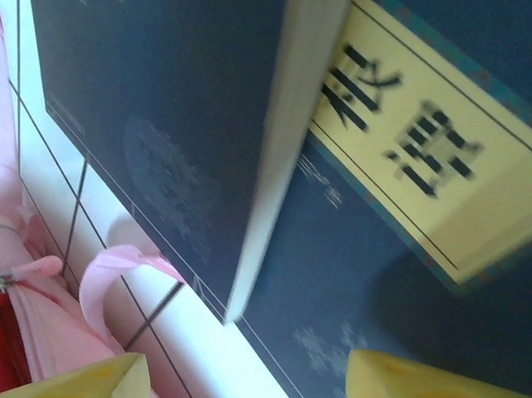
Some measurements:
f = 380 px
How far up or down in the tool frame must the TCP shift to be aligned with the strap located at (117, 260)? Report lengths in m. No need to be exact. Down 0.04m
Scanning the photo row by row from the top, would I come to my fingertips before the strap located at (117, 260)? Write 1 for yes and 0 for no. 0
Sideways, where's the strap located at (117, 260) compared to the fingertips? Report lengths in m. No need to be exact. Left 0.07m
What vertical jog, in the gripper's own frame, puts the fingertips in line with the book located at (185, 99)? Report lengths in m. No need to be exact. Up 0.06m
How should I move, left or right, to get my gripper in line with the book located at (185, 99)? Left
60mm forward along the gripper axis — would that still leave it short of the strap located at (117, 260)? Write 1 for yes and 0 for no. 1
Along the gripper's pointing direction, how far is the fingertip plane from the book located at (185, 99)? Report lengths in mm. 48mm
